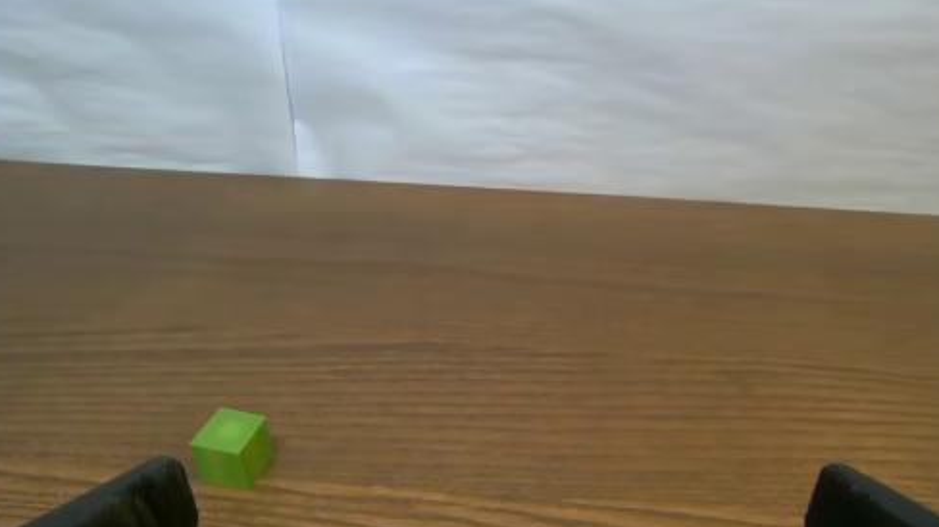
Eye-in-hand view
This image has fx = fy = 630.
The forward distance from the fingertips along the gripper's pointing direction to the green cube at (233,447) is 13 cm.
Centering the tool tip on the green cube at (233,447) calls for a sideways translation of 14 cm to the left.
